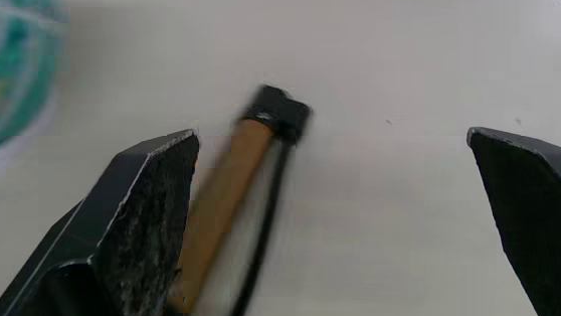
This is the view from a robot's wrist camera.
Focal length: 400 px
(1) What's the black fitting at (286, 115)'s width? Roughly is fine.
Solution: approx. 4 cm
